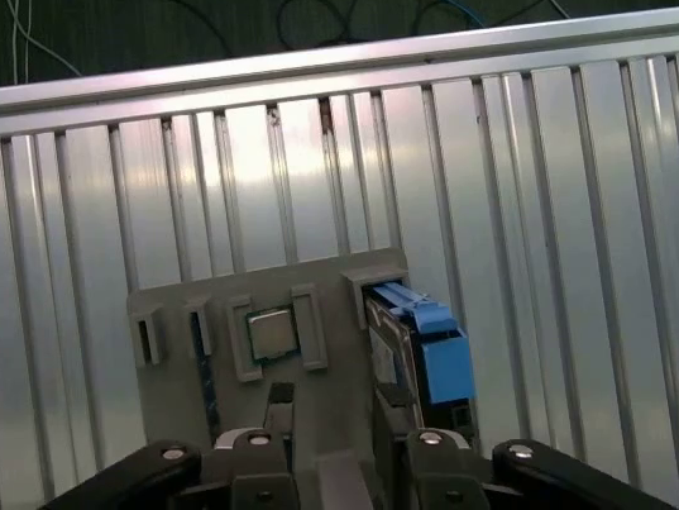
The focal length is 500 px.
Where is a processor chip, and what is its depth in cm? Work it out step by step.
Pixel: (272, 337)
Edges: (267, 311), (276, 357)
Span in pixels = √((276 - 267)² + (357 - 311)²) = 47 px
True span ≈ 3.4 cm
Depth = focal length · true span / span in pixels = 500 · 3.4 / 47 = 36.2 cm
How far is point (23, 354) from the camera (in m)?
0.367
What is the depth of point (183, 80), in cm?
37.8
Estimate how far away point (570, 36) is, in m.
0.389
